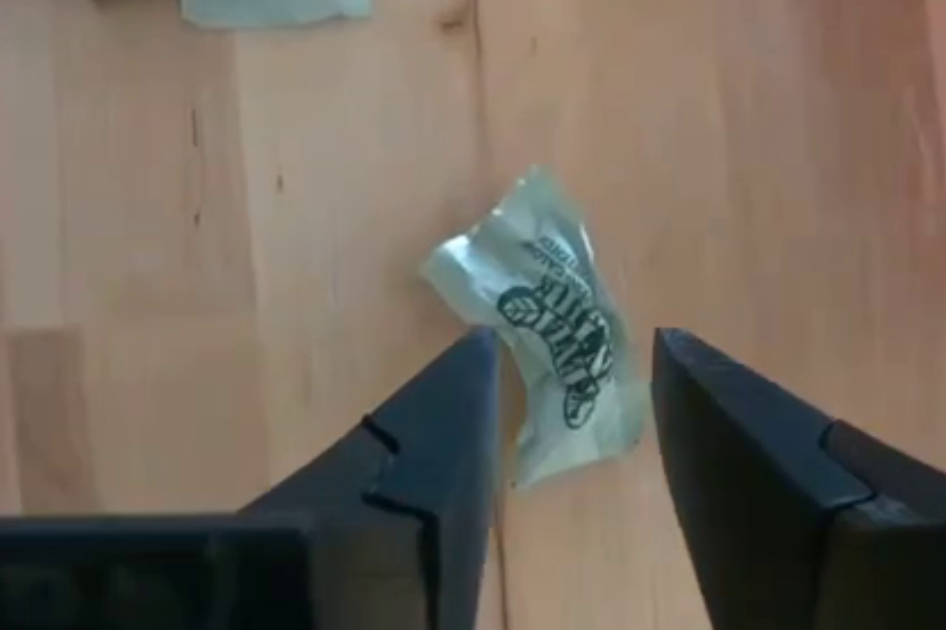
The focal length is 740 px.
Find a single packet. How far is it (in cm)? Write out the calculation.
Position in the image: (537, 312)
Opposite edges: (488, 215), (599, 459)
Apparent size = sqrt((599 - 488)**2 + (459 - 215)**2) = 268 px
Real size ~ 4.8 cm
Depth = focal length * real size / apparent size = 740 * 4.8 / 268 = 13.3 cm
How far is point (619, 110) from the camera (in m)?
0.137
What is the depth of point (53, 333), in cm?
12.8
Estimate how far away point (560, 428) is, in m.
0.131
